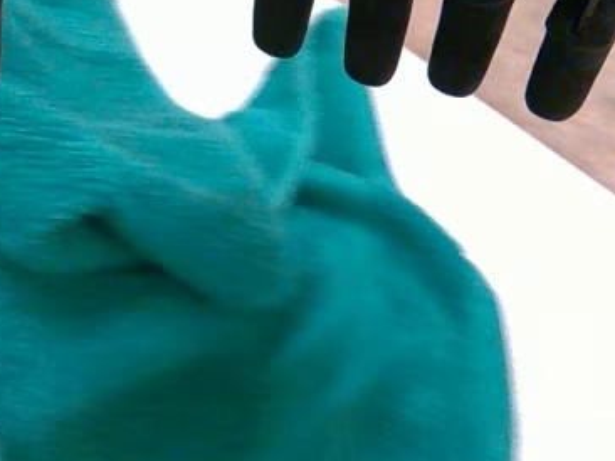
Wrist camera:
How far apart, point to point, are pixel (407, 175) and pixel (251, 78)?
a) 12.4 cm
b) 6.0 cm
a
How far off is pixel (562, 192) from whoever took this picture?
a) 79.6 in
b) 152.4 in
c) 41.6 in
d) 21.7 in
d
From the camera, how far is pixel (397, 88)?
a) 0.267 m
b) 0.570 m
b
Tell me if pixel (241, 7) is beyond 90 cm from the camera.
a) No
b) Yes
a
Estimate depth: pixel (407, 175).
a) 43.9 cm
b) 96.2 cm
a
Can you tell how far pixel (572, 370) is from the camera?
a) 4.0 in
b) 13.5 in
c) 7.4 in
b
